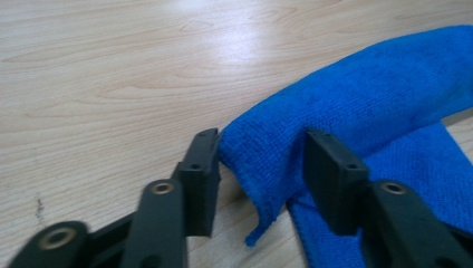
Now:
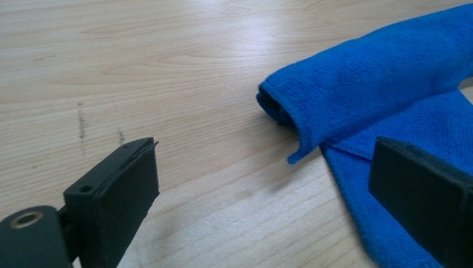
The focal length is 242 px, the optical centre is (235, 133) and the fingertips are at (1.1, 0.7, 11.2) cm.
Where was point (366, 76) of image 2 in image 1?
[337, 125]
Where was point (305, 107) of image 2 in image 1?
[263, 178]
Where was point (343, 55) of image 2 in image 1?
[309, 98]
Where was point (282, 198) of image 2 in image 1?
out of view
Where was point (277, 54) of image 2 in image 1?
[241, 80]
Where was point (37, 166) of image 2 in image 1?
out of view
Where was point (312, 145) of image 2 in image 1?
[275, 218]
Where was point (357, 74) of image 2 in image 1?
[326, 124]
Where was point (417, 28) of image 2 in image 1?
[396, 55]
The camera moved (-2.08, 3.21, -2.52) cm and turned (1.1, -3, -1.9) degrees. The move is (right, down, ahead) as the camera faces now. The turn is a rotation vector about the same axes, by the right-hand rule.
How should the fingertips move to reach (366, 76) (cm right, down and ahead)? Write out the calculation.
Match in image 1: (337, 125)
Lens distortion: small
Without the rotation = (337, 125) rotated by (-1.1, 3, 1.9) degrees = (352, 133)
Disparity in y = 133 − 76 = 57 px
Pixels from centre = 133 − 133 = 0 px
Depth = (focal length × move down − pixels from centre × move ahead) ÷ disparity = (242 × 3.21 − 0 × (-2.52)) ÷ 57 = (776.82 − 0) ÷ 57 = 776.82 ÷ 57 = 13.6 cm
Right of the camera = (x − centre x) × depth ÷ focal length = (366 − 235) × 13.6 ÷ 242 = 7.4 cm
Down from the camera = (y − centre y) × depth ÷ focal length = (76 − 133) × 13.6 ÷ 242 = -3.2 cm
From the fingertips = (right, down, depth) − fingertips = (7.4, -3.2, 13.6) − (1.1, 0.7, 11.2) = (6.3, -3.9, 2.4) cm
Between the fingers? no
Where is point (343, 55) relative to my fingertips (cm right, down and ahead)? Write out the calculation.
Match in image 1: (309, 98)
Lens distortion: small
Without the rotation = (309, 98) rotated by (-1.1, 3, 1.9) degrees = (324, 105)
Disparity in y = 105 − 55 = 50 px
Pixels from centre = 105 − 133 = -28 px
Depth = (focal length × move down − pixels from centre × move ahead) ÷ disparity = (242 × 3.21 − (-28) × (-2.52)) ÷ 50 = (776.82 − 70.56) ÷ 50 = 706.26 ÷ 50 = 14.1 cm
Right of the camera = (x − centre x) × depth ÷ focal length = (343 − 235) × 14.1 ÷ 242 = 6.3 cm
Down from the camera = (y − centre y) × depth ÷ focal length = (55 − 133) × 14.1 ÷ 242 = -4.5 cm
From the fingertips = (right, down, depth) − fingertips = (6.3, -4.5, 14.1) − (1.1, 0.7, 11.2) = (5.2, -5.2, 2.9) cm
Between the fingers? no
